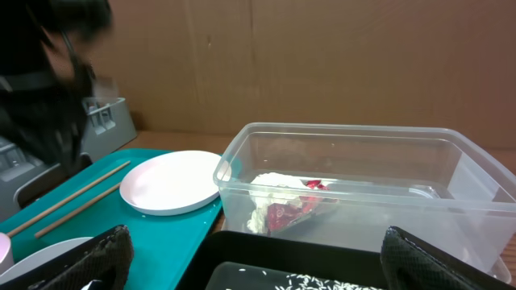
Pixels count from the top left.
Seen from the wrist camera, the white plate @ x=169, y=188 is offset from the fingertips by 0.15 metres left.
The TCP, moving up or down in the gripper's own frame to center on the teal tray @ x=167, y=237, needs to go 0.19 metres down.
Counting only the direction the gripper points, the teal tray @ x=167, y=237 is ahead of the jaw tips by 0.20 metres.
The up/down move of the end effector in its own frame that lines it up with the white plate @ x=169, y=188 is 0.18 metres down.
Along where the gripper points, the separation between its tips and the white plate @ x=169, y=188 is 0.30 metres.
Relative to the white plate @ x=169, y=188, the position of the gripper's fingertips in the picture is lower.
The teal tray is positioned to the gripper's left.
